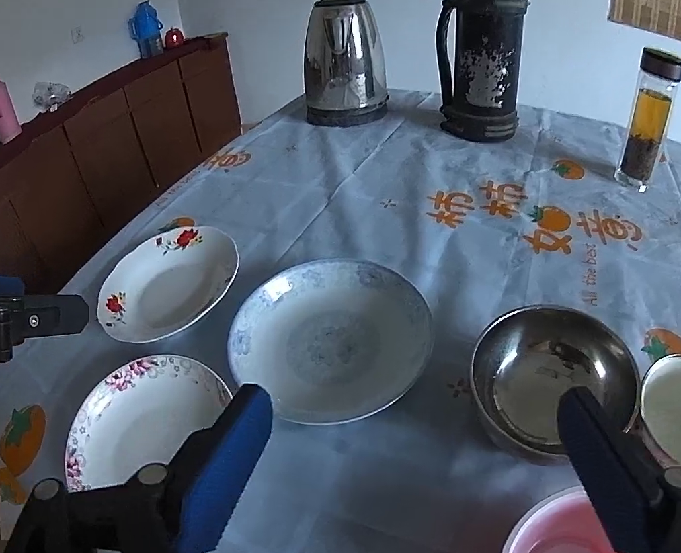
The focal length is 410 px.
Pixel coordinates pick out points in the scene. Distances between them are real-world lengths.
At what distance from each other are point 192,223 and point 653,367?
56.0cm

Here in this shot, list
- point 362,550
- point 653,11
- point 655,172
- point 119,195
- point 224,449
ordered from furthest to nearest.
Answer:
point 119,195, point 653,11, point 655,172, point 362,550, point 224,449

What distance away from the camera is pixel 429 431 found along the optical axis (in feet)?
0.968

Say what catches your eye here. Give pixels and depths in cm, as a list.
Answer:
- tablecloth [595, 275]: 38.6 cm

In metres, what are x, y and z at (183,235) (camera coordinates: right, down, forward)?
(-0.197, -0.050, 0.485)

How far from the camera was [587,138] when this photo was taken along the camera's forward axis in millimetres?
628

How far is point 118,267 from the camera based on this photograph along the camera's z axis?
45.4cm

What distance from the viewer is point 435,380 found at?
0.327 m

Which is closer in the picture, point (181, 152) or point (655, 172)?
point (655, 172)

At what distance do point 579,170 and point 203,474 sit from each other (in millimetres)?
647

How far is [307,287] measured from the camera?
40.4 centimetres

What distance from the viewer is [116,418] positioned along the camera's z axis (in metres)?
0.323

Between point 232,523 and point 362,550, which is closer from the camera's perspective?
point 362,550

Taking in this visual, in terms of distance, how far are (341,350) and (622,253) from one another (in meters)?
0.344

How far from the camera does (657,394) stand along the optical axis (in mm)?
259

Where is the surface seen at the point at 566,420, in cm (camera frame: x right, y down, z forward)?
(6.3, 4.2, 9.9)

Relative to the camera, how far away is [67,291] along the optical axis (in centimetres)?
48.3

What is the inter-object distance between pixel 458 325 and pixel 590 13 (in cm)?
175.0
